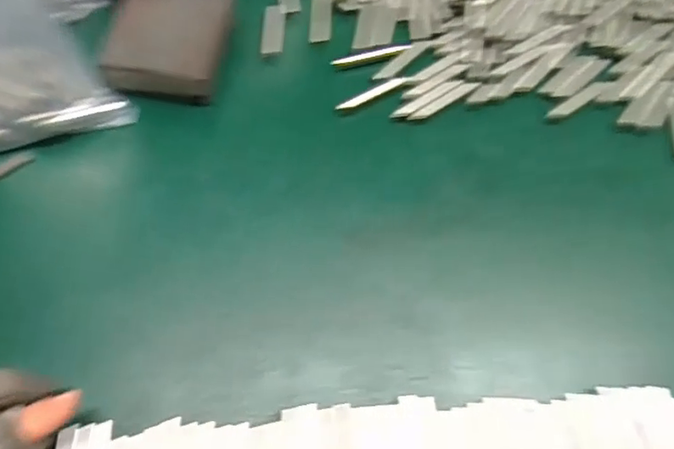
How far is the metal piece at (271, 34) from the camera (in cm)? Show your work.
Endpoints: (275, 5), (271, 56)
Physical span: about 3.6 cm
Span in the image = sqrt((275 - 271)^2 + (56 - 5)^2) = 51 px
Focal length: about 550 px
Depth = focal length * physical span / span in the image = 550 * 3.6 / 51 = 38.8 cm
